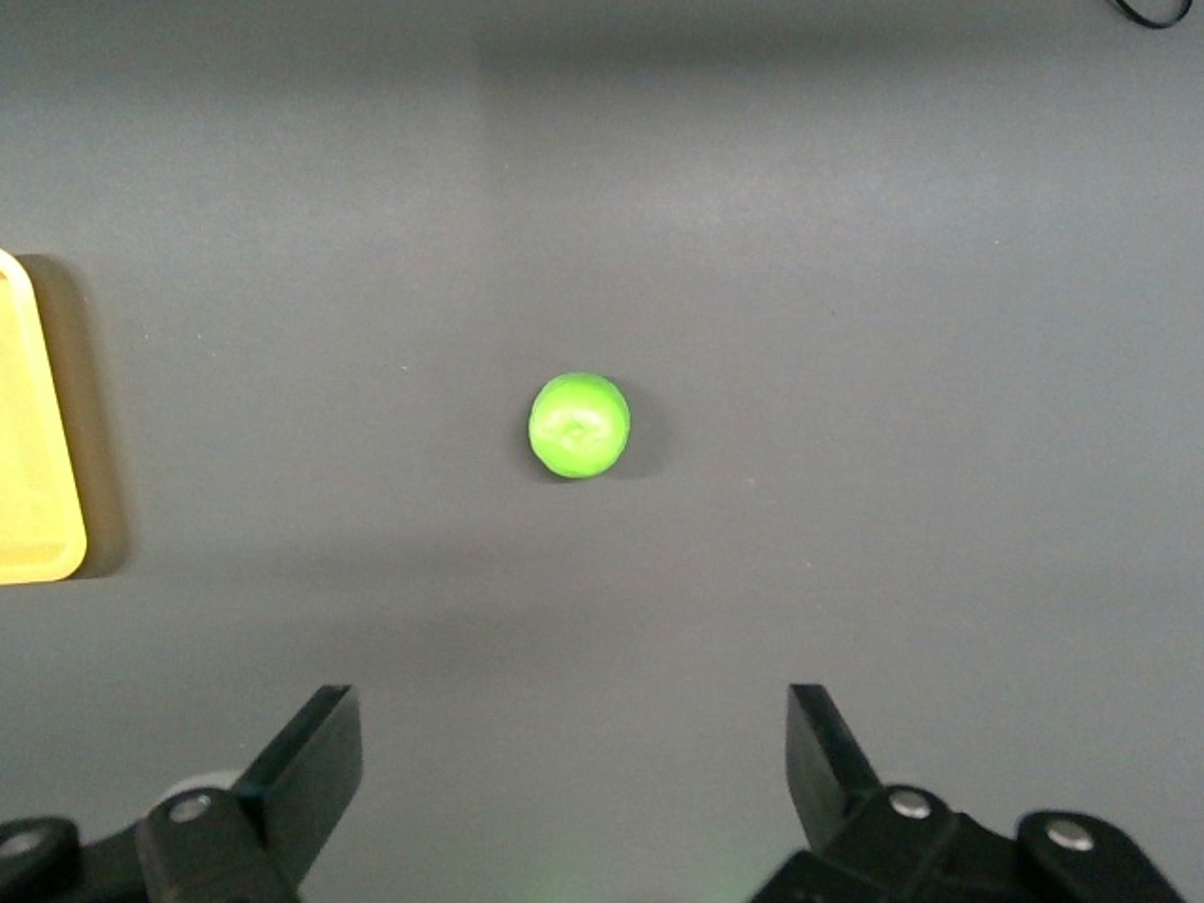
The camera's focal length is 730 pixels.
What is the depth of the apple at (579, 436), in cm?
54.2
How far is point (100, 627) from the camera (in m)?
0.626
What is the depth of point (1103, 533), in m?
0.599
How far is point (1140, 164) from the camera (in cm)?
54.4
